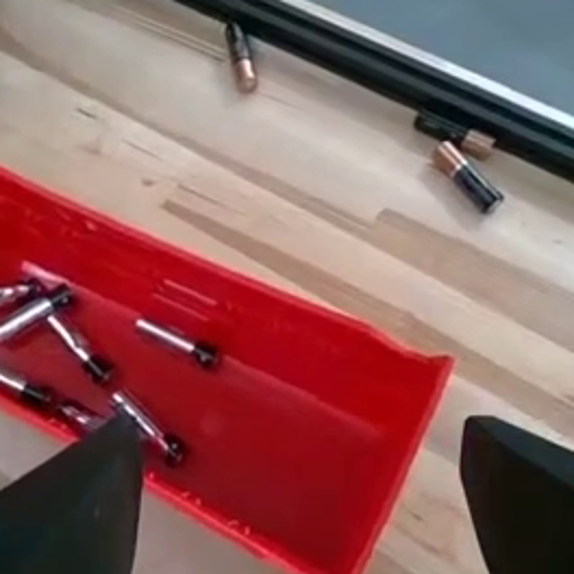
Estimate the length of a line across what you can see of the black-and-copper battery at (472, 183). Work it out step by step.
True size ≈ 5.1 cm
Edge pixels: (437, 147), (496, 207)
Size in pixels = sqrt((496 - 437)^2 + (207 - 147)^2) = 84 px
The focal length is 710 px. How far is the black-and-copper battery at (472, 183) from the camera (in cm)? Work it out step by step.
Distance from the camera = focal length * true size / size in pixels = 710 * 5.1 / 84 = 43.1 cm
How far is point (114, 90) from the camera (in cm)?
47.1
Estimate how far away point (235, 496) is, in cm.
36.4
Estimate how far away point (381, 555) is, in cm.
35.3
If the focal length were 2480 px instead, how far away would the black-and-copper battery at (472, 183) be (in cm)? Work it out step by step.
Distance from the camera = focal length * true size / size in pixels = 2480 * 5.1 / 84 = 150.6 cm
